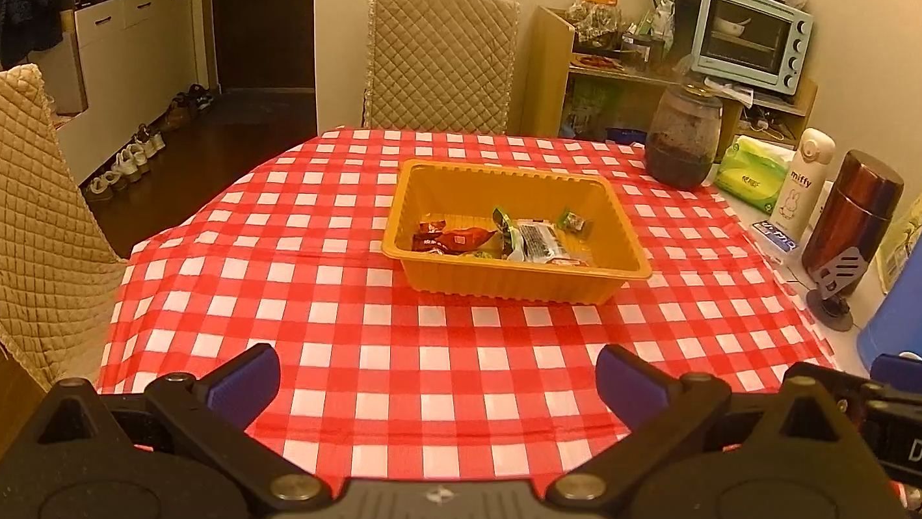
**Is a finger opening of 21cm wide enough for the orange plastic tray at <463, 196>?**
No

**depth check: moving the red checked cloth at <398, 383> to the orange plastic tray at <463, 196>, does it go closer to the camera or farther from it?**
Farther

**in this photo, which way does the white bottle have to slide to end up at the red checked cloth at <398, 383>: right or left?**
Left

